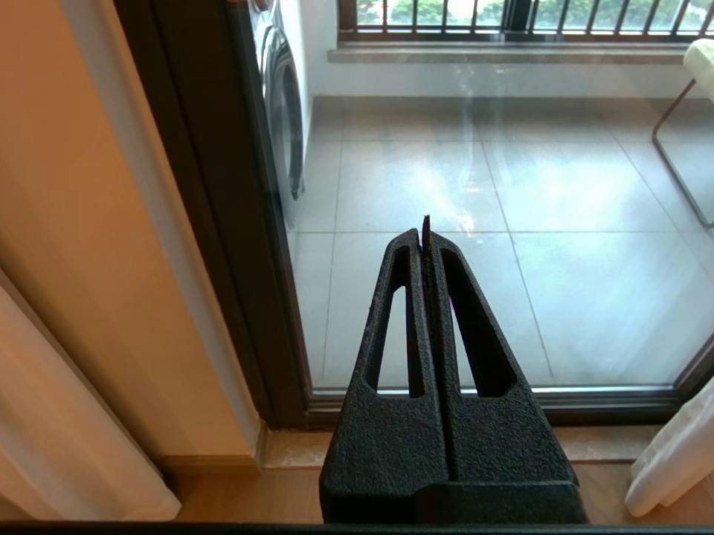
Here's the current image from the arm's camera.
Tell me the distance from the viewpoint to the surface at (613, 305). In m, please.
0.941 meters
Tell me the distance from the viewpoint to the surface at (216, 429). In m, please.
0.942 meters
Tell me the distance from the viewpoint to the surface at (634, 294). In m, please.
0.912 meters
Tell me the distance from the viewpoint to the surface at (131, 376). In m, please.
0.801 meters
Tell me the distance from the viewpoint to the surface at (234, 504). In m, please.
1.056 meters
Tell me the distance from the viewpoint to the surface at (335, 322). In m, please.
1.005 meters
